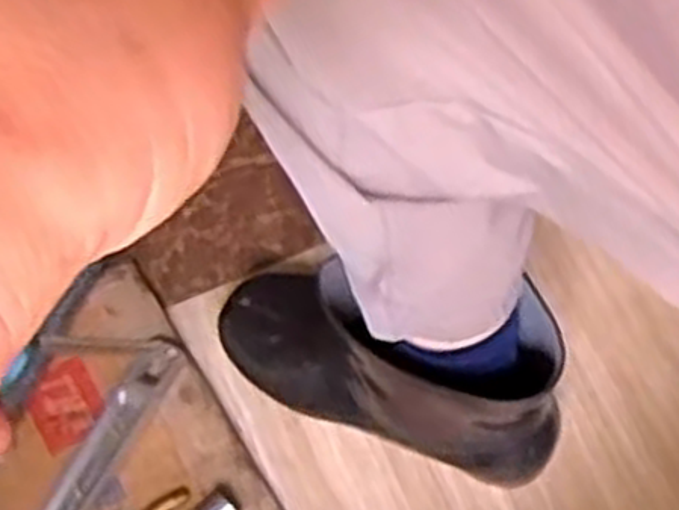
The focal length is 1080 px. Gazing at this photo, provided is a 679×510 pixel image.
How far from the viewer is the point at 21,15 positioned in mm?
163

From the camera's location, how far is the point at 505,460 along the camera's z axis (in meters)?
0.645

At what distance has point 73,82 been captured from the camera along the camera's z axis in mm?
163

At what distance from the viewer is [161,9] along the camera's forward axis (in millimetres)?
171

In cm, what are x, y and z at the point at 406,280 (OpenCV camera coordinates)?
(3.1, 1.2, 49.6)

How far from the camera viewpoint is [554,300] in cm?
74.5

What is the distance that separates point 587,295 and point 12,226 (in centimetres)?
62.5

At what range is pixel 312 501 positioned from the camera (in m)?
0.722

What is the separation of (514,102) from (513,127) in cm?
1.6

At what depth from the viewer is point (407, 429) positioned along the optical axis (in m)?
0.649

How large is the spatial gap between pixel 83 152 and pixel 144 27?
22 mm

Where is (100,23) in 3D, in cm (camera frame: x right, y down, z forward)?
(-3.3, -3.3, 16.6)

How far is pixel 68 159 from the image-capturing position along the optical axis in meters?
0.160

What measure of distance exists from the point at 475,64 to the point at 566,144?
3.9cm

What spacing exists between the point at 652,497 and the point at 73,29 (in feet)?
1.959

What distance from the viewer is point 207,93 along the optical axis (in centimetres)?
17.7

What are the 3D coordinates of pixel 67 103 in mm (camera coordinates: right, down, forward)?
(-37, -21, 162)
